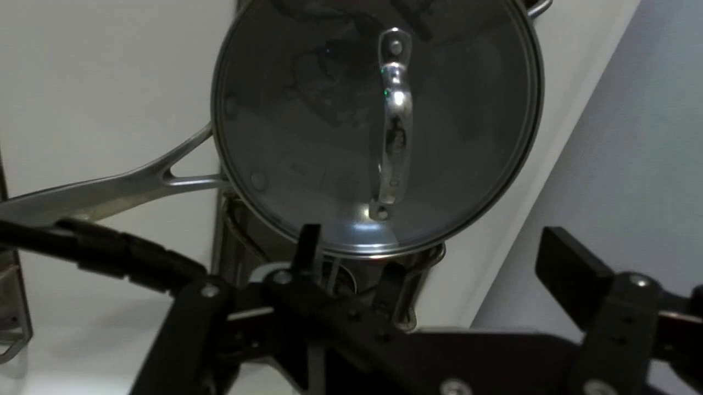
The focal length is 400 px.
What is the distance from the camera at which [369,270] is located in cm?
42.4

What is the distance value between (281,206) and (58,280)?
0.894ft

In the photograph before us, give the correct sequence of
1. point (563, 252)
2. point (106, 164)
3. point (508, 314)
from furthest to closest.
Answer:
point (508, 314)
point (106, 164)
point (563, 252)

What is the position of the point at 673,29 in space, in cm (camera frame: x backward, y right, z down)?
(-32.8, 26.0, -13.8)

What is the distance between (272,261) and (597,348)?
333 mm

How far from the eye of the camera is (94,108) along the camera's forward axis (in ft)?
1.03

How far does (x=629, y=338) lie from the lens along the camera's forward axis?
0.08 m

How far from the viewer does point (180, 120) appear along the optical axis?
1.065 feet

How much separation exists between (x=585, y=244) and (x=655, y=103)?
15.3 centimetres

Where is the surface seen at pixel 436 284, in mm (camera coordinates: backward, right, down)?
(-457, 93, 97)

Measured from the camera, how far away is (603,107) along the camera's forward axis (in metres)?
0.36

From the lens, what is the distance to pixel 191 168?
1.137ft

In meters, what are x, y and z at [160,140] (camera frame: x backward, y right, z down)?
(-0.331, -0.159, -0.049)

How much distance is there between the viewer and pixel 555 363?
0.08 metres

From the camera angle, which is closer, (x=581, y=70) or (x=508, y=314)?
(x=581, y=70)

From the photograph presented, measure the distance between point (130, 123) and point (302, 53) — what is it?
0.569 feet

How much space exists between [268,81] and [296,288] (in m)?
0.17

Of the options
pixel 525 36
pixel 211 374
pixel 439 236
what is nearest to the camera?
pixel 211 374

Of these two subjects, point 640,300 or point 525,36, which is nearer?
point 640,300

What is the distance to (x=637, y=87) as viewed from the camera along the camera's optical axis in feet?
1.16

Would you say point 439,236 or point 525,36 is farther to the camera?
point 439,236

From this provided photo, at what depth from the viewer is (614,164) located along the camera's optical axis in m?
0.39

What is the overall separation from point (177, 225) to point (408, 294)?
9.99 inches
